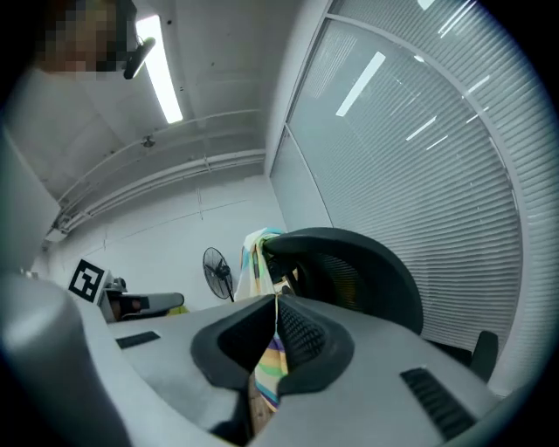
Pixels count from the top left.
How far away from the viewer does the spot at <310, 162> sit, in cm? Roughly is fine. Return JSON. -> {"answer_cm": 110}
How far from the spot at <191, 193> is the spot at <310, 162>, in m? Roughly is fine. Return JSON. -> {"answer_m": 2.23}
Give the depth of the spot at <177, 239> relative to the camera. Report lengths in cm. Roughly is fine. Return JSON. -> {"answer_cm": 194}
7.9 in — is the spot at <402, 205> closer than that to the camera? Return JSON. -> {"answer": false}
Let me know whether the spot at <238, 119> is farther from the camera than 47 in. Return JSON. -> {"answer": true}
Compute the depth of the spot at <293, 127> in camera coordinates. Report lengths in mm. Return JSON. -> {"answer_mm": 1150}
